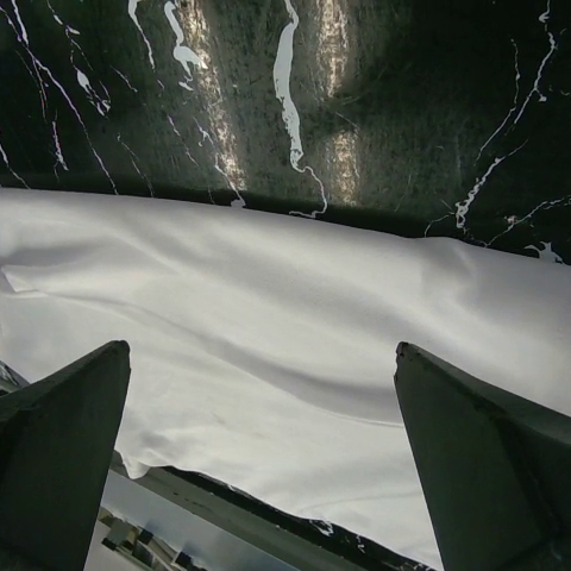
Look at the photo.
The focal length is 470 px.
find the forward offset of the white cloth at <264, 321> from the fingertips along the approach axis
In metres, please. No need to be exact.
0.06
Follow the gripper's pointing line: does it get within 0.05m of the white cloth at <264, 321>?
nope
